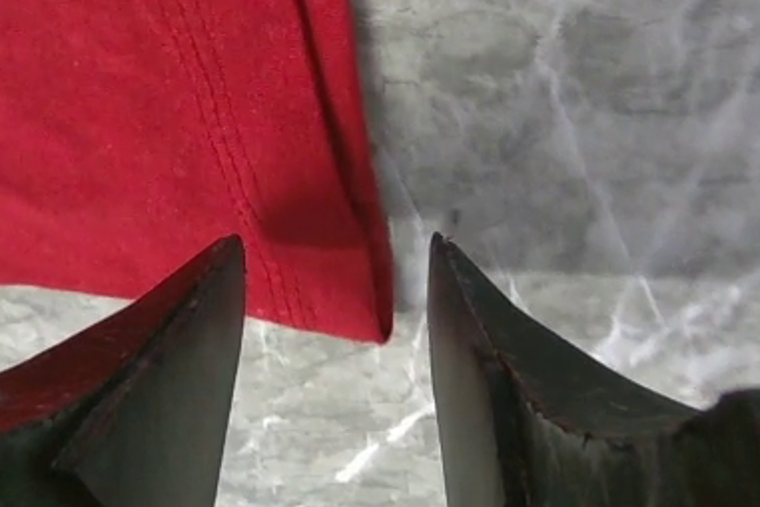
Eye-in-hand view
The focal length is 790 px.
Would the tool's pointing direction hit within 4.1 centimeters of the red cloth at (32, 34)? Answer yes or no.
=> no
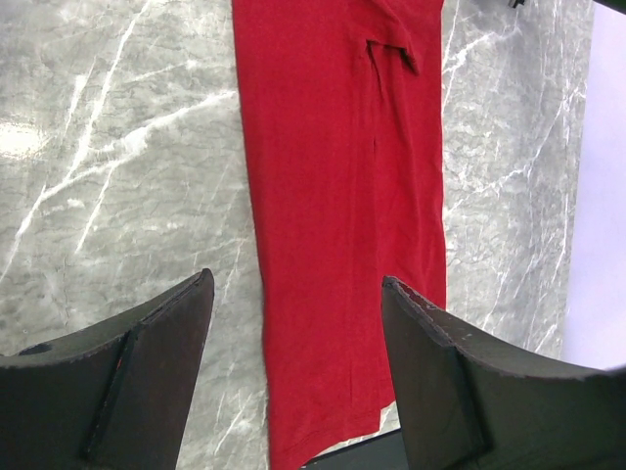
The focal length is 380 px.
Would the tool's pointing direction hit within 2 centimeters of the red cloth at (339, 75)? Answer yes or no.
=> no
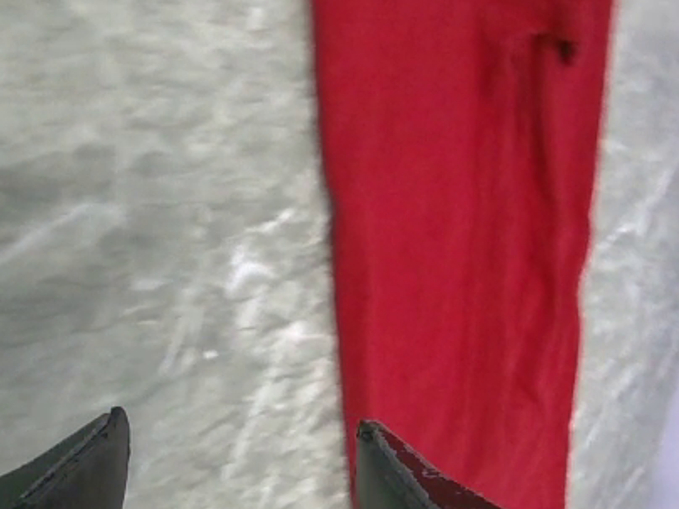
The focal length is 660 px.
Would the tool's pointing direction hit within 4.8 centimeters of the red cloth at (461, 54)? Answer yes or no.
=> no
